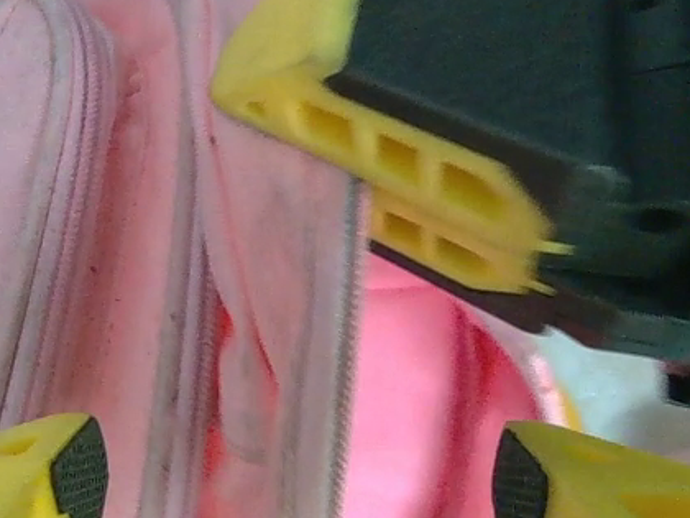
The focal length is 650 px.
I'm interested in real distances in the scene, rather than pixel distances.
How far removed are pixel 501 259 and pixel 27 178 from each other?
0.10 meters

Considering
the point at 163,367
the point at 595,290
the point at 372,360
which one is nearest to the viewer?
the point at 595,290

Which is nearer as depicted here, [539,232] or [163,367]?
[539,232]

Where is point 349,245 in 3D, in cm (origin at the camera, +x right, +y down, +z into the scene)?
(0.0, -0.2, 10.1)

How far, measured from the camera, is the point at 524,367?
0.27 meters

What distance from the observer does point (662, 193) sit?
0.07m

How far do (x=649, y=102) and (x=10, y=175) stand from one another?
128mm

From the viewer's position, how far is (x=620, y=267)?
0.293 ft

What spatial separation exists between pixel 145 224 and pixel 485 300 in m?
0.08

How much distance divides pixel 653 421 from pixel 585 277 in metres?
0.37

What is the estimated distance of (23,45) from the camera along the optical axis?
5.87 inches

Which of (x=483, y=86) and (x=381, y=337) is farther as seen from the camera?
(x=381, y=337)

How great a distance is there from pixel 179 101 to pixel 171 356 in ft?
0.19

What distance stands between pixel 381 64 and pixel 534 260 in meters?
0.04

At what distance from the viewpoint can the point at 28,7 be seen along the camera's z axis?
153mm

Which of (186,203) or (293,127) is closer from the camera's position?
(293,127)

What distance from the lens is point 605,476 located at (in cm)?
7.7

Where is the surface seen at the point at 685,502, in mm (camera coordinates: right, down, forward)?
(38, 27, 76)

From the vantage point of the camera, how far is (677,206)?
0.07 meters

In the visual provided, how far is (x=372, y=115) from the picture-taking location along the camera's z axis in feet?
0.28

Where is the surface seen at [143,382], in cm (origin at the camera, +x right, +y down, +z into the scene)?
(-4.2, 2.6, 13.4)

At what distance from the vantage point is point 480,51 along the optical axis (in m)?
0.08

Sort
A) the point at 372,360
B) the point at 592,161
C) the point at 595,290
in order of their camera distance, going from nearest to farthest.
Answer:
the point at 592,161 → the point at 595,290 → the point at 372,360
